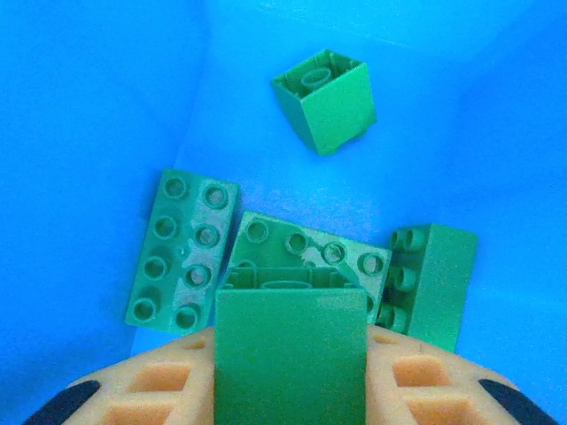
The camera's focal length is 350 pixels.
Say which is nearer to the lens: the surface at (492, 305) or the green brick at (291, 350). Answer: the green brick at (291, 350)
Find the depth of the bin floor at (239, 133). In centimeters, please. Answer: 16.1cm
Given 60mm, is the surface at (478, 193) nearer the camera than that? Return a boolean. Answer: false
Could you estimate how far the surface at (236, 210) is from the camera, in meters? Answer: 0.155m
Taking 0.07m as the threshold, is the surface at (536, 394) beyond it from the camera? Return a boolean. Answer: true
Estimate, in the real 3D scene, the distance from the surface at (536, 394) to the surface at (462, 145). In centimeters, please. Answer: 10.4cm
